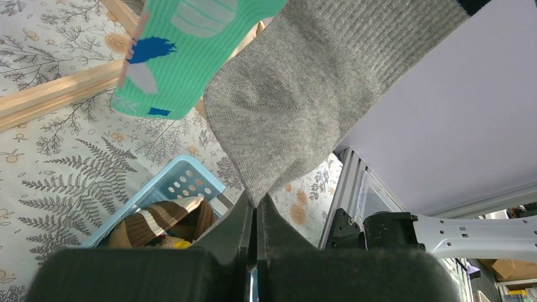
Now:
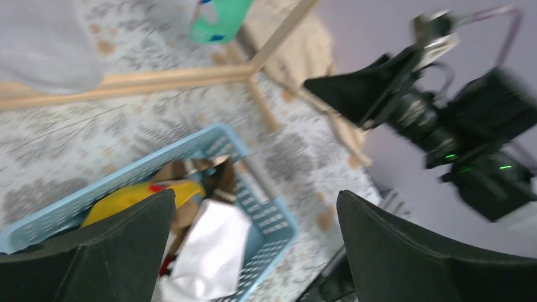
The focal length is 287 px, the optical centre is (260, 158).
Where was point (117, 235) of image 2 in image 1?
on the gripper
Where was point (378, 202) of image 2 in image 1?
[340, 168]
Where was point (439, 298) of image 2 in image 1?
on the gripper
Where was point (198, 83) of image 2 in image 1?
[98, 88]
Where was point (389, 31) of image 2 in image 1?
out of view
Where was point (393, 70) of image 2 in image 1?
moved
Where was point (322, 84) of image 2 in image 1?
moved
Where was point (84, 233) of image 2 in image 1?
on the gripper
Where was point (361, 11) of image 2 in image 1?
out of view
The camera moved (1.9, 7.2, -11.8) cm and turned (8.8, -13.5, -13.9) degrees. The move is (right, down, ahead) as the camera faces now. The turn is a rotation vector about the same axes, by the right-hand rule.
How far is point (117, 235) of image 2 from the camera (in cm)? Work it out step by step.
Same point in image 1: it moves with the camera, so can't triangulate
Depth by eye ≈ 8.9 cm
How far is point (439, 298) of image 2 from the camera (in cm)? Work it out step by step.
Same point in image 1: it moves with the camera, so can't triangulate
Depth by eye ≈ 6.6 cm
